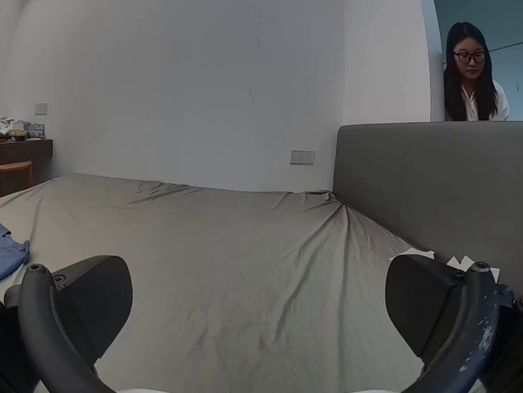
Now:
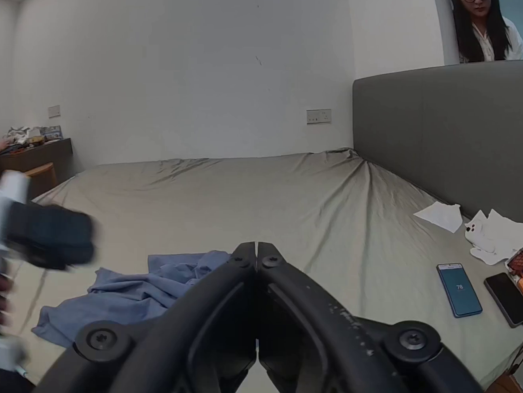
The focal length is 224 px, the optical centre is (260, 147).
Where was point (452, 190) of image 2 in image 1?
[427, 237]
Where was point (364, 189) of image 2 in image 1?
[341, 233]
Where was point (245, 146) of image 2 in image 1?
[226, 178]
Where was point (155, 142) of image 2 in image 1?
[137, 160]
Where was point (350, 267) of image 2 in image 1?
[329, 306]
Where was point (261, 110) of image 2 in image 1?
[247, 145]
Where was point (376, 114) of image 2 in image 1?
[358, 161]
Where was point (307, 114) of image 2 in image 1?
[291, 154]
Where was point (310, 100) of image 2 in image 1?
[296, 141]
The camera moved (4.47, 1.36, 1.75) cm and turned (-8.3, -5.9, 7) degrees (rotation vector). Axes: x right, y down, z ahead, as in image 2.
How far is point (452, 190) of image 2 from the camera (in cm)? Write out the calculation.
Match in image 1: (427, 237)
Lens distortion: too large to triangulate
Estimated depth ≈ 59.4 cm
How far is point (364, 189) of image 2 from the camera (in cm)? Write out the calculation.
Match in image 1: (341, 233)
Lens distortion: too large to triangulate
Estimated depth ≈ 86.7 cm
